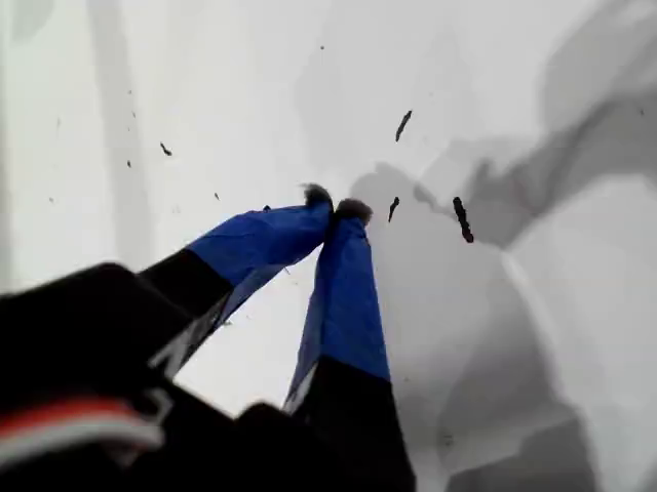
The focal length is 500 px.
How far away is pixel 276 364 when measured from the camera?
9.30 inches

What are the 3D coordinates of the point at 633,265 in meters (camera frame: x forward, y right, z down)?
(0.151, 0.092, 0.006)

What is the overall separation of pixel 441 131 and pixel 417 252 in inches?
1.78

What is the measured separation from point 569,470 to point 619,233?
0.266ft

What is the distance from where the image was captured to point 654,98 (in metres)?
0.144

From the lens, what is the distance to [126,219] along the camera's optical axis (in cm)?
28.9

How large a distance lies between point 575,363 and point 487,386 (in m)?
0.031

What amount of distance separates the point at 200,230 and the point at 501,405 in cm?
16.1

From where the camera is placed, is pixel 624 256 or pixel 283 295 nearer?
pixel 624 256

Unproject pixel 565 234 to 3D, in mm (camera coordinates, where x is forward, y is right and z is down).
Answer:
(161, 76, -4)

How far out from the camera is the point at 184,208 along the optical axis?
0.262 meters

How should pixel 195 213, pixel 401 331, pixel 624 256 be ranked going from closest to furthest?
pixel 624 256
pixel 401 331
pixel 195 213

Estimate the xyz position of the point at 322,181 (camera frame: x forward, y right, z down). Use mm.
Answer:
(212, -1, -27)

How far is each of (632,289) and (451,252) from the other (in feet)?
0.186

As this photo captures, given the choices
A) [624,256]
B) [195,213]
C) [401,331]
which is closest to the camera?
[624,256]

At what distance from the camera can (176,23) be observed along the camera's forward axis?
0.248 metres

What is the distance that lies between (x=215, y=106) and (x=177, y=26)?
4.4cm

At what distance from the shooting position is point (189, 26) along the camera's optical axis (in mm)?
243

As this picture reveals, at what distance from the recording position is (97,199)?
0.299 metres

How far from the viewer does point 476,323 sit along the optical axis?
0.590 ft

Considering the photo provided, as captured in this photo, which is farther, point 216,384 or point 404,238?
point 216,384

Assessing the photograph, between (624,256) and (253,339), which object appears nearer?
(624,256)

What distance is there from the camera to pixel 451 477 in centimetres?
19.4
